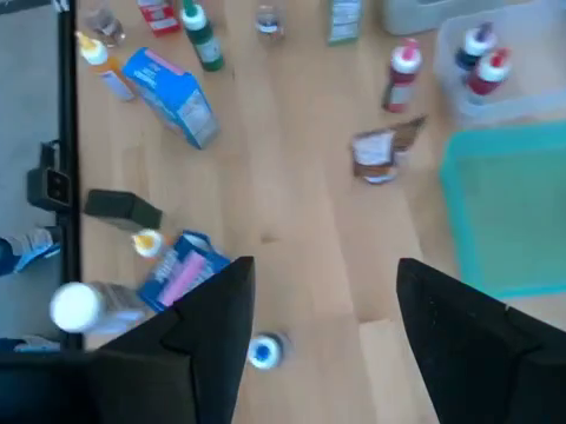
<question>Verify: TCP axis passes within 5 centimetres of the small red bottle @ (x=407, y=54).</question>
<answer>no</answer>
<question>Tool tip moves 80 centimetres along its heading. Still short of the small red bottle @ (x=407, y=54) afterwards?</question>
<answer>no</answer>
